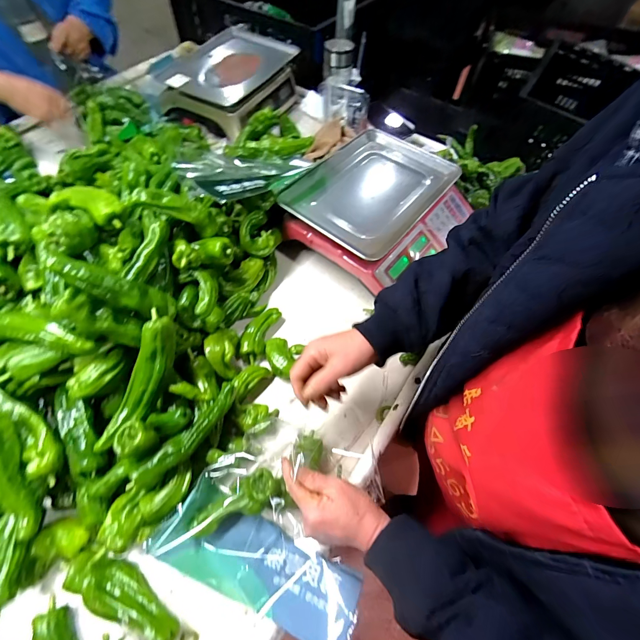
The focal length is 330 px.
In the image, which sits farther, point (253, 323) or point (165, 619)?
point (253, 323)

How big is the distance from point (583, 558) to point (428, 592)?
162mm

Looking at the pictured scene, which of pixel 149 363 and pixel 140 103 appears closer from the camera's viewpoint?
pixel 149 363

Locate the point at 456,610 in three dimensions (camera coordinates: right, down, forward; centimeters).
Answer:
(12.2, 26.1, 29.6)

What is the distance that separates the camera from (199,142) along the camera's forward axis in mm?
833

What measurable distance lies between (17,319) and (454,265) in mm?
536

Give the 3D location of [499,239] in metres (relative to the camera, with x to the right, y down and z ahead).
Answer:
(0.200, -0.091, 0.369)

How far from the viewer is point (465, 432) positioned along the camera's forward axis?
28.2 cm

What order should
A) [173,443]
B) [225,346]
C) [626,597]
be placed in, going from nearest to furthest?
[626,597] → [173,443] → [225,346]

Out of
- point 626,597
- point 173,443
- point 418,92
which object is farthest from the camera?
point 418,92

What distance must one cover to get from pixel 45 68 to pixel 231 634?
1.206 metres

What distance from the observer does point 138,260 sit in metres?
0.452

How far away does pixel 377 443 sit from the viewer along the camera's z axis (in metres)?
0.479

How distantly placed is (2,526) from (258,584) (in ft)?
1.032

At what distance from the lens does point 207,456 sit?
44.0 cm

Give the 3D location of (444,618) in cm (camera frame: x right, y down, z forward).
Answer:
(11.3, 27.2, 30.0)

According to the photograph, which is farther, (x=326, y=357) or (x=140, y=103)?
(x=140, y=103)

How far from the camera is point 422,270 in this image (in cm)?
42.3

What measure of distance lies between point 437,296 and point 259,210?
36.4 cm

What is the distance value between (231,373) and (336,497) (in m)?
0.247

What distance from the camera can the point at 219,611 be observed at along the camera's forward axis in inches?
16.09

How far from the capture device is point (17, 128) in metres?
0.870

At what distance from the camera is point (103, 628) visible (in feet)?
1.301
